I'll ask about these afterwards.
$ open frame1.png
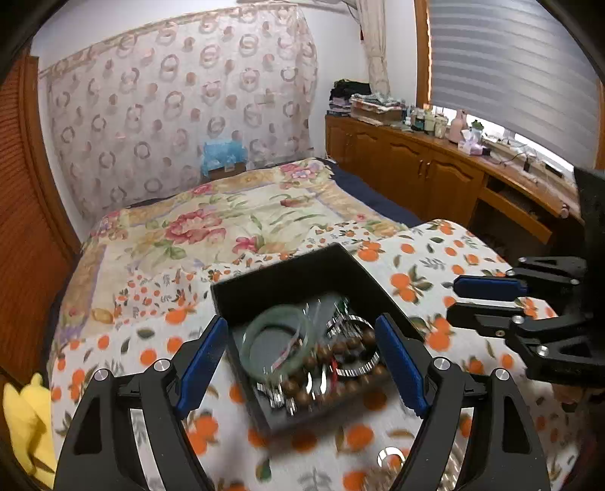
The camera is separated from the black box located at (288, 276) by twenty-two centimetres.
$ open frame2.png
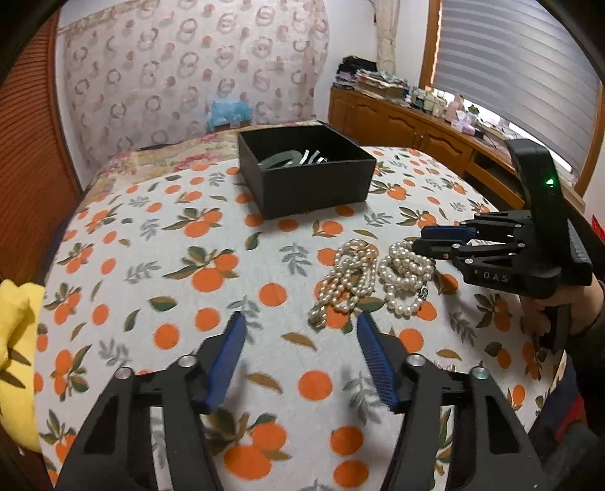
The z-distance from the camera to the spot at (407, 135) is one hundred thirty-two centimetres.
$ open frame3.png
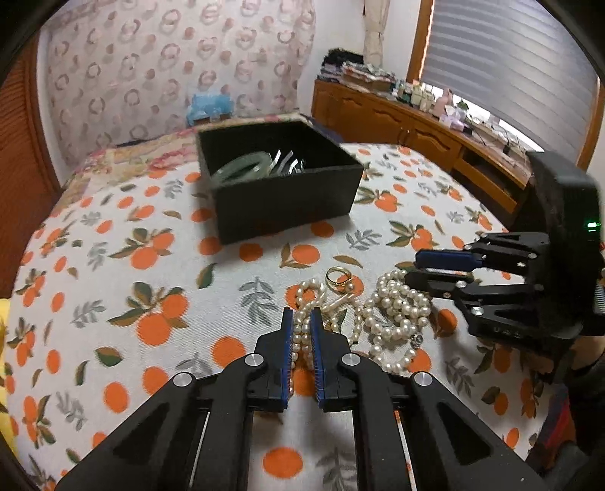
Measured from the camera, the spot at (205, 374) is twelve centimetres away.
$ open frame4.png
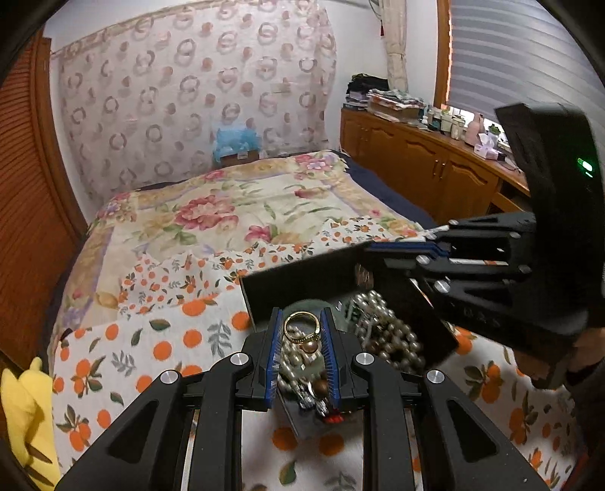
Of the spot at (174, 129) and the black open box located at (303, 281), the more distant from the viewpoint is the spot at (174, 129).
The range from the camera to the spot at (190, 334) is twenty centimetres.
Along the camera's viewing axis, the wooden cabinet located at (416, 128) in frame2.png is one hundred twenty-three centimetres out.
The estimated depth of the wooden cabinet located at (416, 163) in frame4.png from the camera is one hundred thirty-two centimetres.
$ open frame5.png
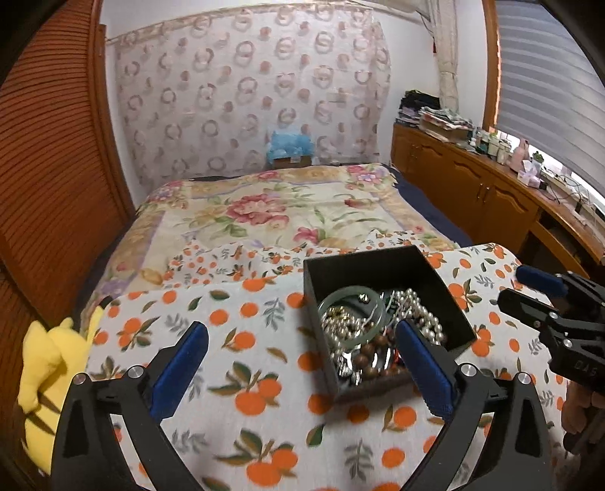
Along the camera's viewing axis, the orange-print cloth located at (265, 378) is nineteen centimetres out.
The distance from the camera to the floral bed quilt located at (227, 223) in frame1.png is ninety centimetres.
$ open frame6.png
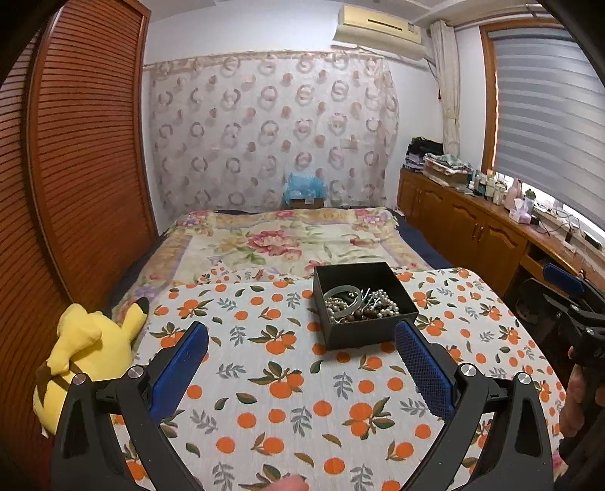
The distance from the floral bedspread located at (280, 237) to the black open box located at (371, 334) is ninety-seven centimetres.
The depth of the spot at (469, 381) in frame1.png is six centimetres.
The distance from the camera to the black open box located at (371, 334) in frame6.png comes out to twenty-nine centimetres.
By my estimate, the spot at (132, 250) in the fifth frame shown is sixty-nine centimetres from the camera.
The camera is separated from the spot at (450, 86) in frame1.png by one hundred eleven centimetres.
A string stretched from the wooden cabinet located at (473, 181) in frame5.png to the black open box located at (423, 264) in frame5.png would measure one hundred forty centimetres.
